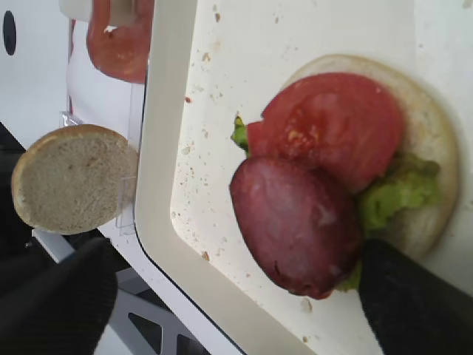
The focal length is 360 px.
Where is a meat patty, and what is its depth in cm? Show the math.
Location: (295, 226)
Edge pixels: (241, 164), (347, 275)
Size in pixels = sqrt((347 - 241)**2 + (275 - 164)**2) = 153 px
True size ~ 5.8 cm
Distance = focal length * true size / size in pixels = 360 * 5.8 / 153 = 13.6 cm
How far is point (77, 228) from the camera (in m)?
0.262
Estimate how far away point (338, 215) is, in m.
0.122
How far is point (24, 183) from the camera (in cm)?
22.3
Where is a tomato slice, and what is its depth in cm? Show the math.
Location: (332, 125)
Edge pixels: (272, 99), (396, 149)
Size in pixels = sqrt((396 - 272)**2 + (149 - 99)**2) = 134 px
True size ~ 4.9 cm
Distance = focal length * true size / size in pixels = 360 * 4.9 / 134 = 13.2 cm
